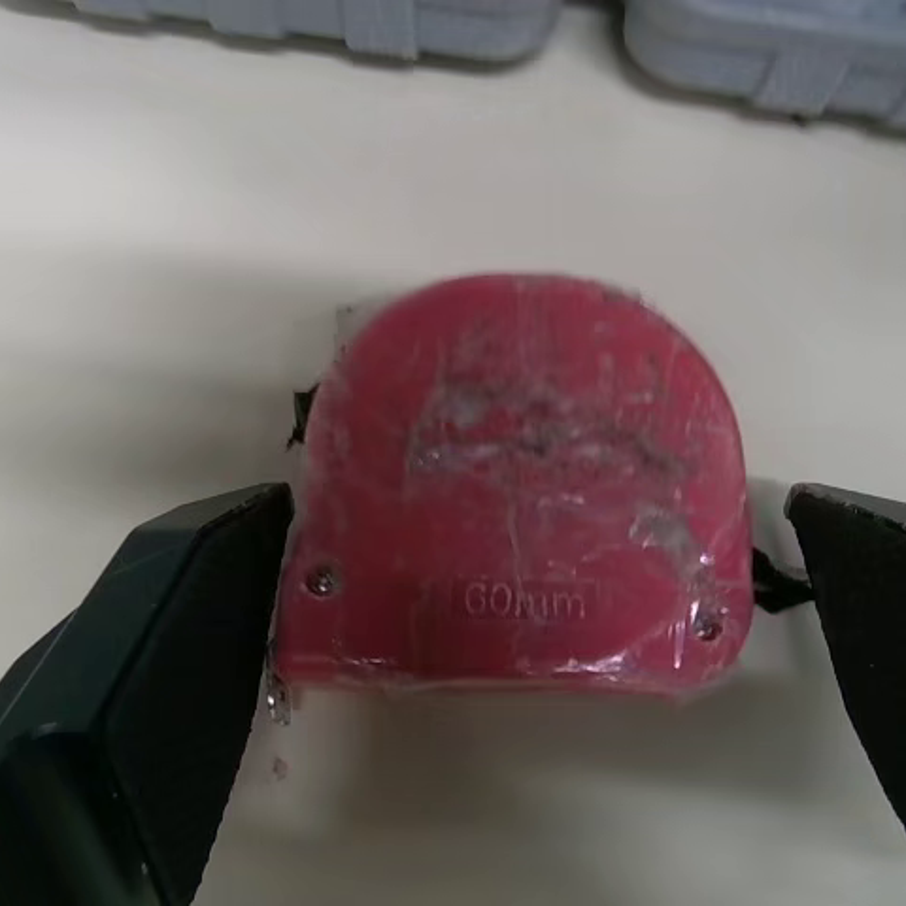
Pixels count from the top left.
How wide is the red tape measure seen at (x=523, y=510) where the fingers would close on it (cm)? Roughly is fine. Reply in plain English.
A grasp on the red tape measure seen at (x=523, y=510) requires a jaw opening of about 5 centimeters.

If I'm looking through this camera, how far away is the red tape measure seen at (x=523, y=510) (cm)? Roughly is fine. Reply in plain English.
Measured from the camera, the red tape measure seen at (x=523, y=510) is 9 centimeters away.

